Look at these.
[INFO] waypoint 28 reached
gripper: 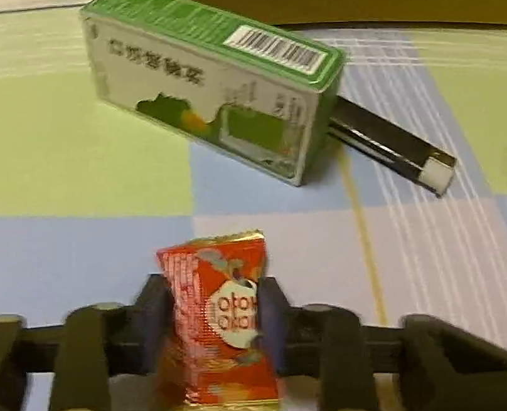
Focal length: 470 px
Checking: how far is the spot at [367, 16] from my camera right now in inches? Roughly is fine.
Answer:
11
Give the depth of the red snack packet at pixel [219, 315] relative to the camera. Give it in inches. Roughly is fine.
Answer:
6
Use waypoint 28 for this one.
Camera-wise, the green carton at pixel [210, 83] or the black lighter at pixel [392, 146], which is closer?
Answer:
green carton
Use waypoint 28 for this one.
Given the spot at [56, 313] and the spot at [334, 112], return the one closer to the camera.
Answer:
spot at [56, 313]
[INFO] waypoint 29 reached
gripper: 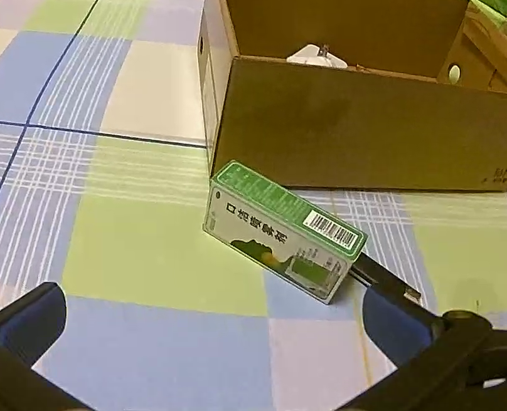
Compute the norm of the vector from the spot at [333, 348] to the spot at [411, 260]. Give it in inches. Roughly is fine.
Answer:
5
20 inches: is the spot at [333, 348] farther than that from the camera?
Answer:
No.
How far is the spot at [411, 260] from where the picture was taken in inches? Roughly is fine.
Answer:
15
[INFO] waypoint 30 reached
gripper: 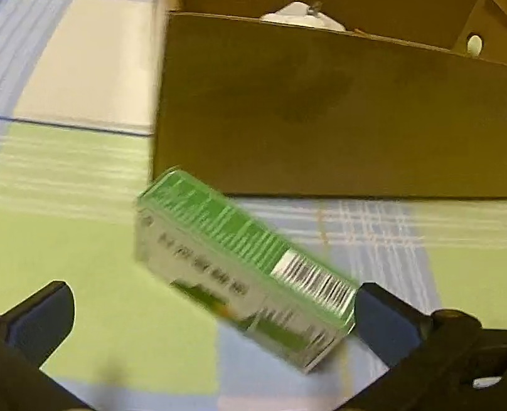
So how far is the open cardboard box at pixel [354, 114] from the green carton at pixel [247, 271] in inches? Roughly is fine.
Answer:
4
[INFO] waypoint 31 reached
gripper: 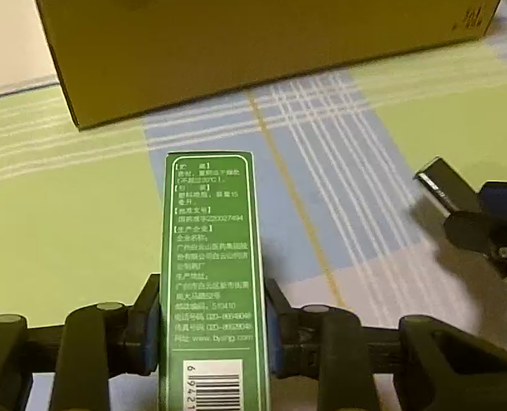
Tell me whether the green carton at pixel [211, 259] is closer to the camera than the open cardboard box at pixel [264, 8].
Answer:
Yes.
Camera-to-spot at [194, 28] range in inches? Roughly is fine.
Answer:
9
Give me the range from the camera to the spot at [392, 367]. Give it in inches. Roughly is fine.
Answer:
4
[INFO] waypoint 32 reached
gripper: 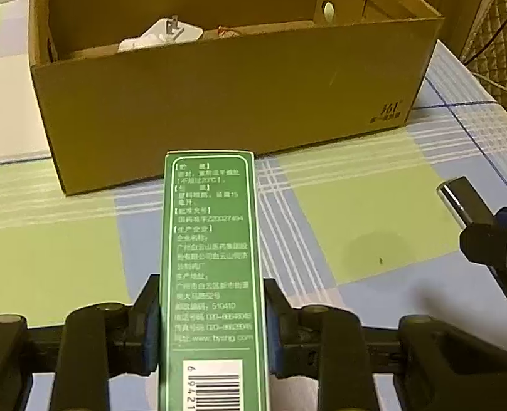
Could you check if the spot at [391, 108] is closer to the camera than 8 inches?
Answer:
No.
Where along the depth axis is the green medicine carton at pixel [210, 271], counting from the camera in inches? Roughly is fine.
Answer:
5
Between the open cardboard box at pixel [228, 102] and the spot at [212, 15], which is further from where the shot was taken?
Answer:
spot at [212, 15]
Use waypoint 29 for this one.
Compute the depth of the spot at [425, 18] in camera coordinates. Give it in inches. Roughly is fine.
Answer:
21
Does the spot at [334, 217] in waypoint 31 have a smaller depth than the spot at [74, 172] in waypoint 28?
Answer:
No.
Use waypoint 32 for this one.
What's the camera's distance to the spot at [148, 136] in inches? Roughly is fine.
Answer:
13
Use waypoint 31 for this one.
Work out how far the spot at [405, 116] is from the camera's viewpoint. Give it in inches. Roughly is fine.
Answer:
12
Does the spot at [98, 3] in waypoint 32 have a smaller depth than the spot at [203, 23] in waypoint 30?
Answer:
No.
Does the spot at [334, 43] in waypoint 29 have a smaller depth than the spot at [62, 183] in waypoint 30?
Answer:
No.
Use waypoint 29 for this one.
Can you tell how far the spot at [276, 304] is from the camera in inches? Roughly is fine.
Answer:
13
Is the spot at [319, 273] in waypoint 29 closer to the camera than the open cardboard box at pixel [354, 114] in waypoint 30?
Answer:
No.
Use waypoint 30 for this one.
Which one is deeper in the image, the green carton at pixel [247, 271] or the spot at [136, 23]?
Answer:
spot at [136, 23]
